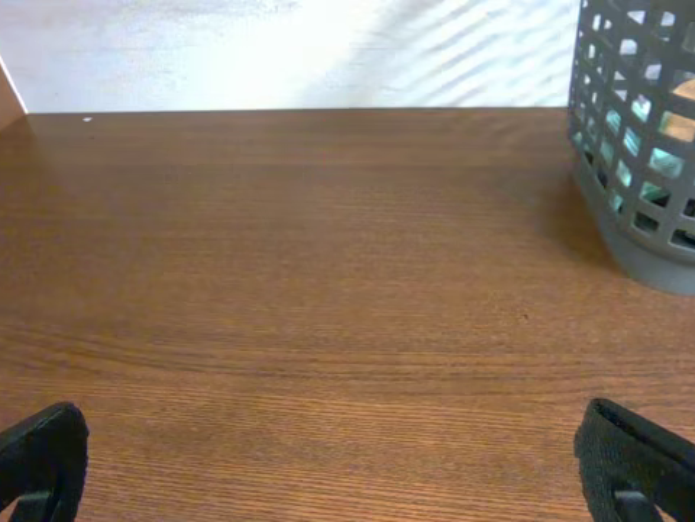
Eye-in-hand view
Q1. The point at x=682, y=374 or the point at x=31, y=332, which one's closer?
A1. point at x=682, y=374

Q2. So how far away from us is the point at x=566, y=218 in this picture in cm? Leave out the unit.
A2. 39.6

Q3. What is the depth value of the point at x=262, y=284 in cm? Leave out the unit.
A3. 35.6

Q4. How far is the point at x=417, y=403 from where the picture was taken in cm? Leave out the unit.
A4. 27.1

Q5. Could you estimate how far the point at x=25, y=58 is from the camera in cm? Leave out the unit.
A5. 61.7

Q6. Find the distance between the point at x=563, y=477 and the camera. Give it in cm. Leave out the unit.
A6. 23.3

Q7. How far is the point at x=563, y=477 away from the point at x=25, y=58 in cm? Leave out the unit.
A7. 75.6

